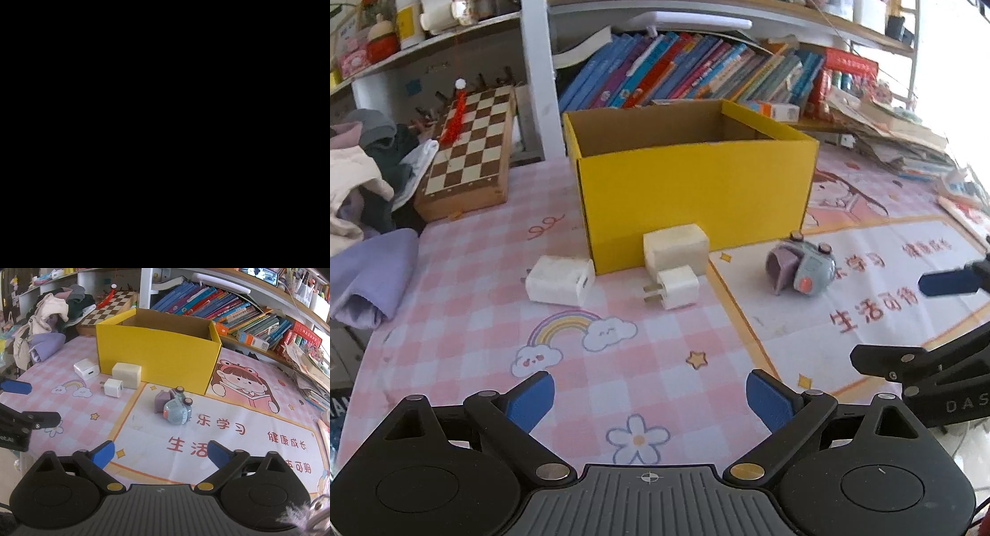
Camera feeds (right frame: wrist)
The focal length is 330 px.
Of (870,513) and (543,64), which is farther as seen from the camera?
(543,64)

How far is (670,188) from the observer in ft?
0.915

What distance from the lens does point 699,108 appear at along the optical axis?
0.447m

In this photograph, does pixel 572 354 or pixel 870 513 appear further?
pixel 572 354

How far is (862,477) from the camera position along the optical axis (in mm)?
48

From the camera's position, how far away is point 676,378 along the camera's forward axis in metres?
0.227

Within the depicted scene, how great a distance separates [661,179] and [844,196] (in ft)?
1.157

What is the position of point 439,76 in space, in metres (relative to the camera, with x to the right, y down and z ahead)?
(-0.564, -0.517, 0.616)

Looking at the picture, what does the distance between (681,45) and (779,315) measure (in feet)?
1.942

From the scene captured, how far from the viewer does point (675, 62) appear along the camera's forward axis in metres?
0.597

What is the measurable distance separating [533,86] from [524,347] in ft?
1.529

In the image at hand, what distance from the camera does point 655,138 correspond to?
0.456 metres

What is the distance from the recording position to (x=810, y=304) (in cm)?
28.0

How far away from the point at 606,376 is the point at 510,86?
22.55 inches

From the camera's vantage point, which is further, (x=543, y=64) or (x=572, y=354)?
(x=543, y=64)

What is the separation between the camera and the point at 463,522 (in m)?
0.036

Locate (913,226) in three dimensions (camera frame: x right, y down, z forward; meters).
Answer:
(0.395, -0.072, 0.404)

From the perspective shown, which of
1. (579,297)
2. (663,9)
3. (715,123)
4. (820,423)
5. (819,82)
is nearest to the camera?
(820,423)

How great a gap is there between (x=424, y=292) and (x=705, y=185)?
1.036ft

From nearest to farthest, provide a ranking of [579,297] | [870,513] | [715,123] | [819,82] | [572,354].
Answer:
[870,513] → [572,354] → [579,297] → [715,123] → [819,82]

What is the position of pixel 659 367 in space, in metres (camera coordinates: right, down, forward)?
(0.000, 0.072, 0.234)

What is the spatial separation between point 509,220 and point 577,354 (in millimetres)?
250

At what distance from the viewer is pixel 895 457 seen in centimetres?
5.2
